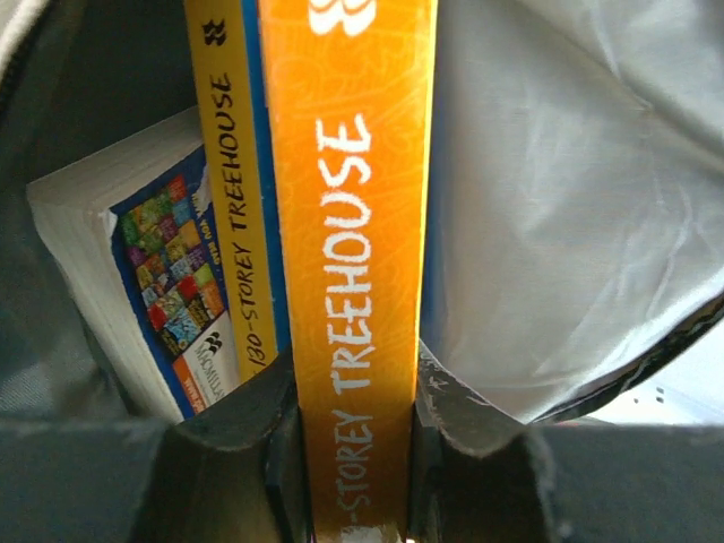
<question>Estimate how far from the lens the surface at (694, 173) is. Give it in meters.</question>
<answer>0.219</answer>
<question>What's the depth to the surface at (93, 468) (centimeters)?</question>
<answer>3.2</answer>
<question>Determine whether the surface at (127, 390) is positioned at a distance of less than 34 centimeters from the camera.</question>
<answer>yes</answer>
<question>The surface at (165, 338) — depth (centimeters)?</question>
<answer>14.8</answer>
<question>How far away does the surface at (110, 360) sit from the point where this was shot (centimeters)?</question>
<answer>14.2</answer>
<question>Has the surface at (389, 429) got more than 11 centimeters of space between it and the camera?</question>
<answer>no</answer>
